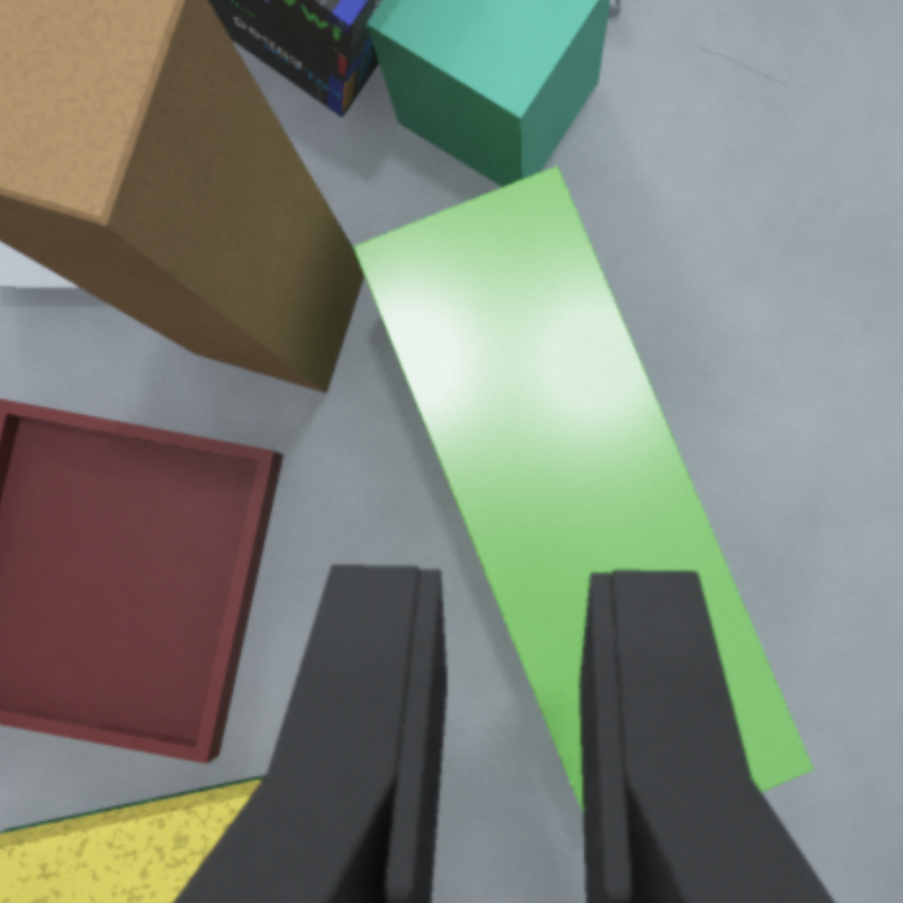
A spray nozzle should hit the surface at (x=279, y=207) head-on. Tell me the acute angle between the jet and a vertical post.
About 90°
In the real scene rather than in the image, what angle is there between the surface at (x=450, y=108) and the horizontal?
About 90°
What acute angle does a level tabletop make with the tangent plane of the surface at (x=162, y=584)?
About 0°
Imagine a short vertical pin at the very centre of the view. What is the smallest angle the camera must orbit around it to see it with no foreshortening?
About 83°
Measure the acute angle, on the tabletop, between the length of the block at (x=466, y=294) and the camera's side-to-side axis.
About 68°
